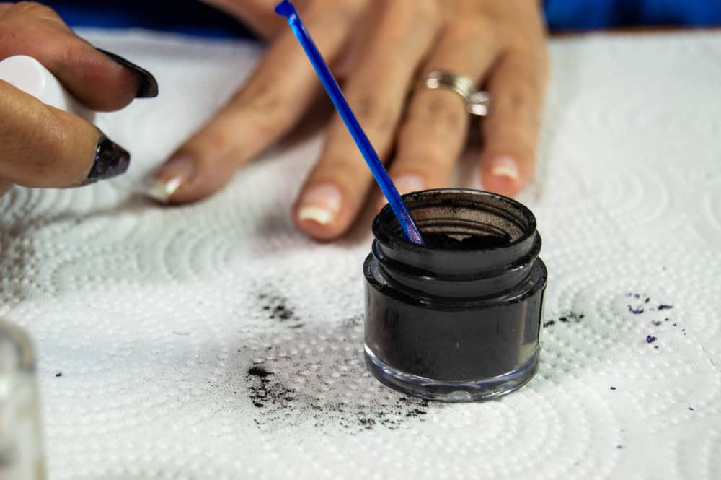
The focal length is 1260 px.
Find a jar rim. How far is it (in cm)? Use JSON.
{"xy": [437, 198], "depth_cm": 24.5}
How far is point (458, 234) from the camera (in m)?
0.248
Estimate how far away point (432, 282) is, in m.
0.227
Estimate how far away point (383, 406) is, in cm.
23.6
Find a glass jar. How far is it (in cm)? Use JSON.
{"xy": [456, 297], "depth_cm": 22.8}
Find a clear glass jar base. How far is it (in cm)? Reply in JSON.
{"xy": [451, 387], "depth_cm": 23.4}
